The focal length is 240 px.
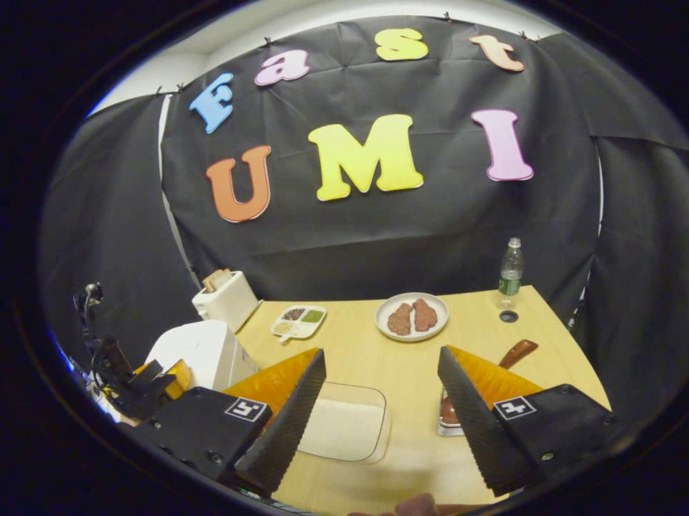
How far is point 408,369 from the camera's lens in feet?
1.411

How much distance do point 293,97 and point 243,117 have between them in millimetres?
203

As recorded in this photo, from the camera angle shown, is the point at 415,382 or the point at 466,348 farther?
the point at 466,348

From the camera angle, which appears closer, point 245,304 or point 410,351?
point 410,351

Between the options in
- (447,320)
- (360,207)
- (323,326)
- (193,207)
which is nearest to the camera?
(447,320)

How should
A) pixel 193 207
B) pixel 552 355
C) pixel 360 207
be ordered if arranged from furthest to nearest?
pixel 193 207 → pixel 360 207 → pixel 552 355

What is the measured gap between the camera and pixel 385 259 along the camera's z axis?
783 millimetres

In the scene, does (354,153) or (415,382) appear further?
(354,153)

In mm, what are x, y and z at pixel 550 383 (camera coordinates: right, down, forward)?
(380, 278, 239)

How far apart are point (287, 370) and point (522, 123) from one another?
3.194 feet

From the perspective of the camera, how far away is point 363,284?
83.1 centimetres

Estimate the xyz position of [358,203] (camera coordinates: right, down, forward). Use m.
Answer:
(0.043, -0.206, 0.753)

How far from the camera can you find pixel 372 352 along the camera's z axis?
20.07 inches

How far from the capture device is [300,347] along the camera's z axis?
1.892 ft

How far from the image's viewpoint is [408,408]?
1.081ft

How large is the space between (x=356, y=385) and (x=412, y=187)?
2.176 feet

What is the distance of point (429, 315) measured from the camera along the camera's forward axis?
57.4 centimetres

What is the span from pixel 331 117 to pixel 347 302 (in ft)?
2.429

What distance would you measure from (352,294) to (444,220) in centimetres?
44.8

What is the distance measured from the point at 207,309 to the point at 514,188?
43.21 inches

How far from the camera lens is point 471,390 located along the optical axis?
0.251 ft

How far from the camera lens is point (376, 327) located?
1.974 feet

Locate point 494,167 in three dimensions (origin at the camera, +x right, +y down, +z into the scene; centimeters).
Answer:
(47.9, -35.0, 58.9)
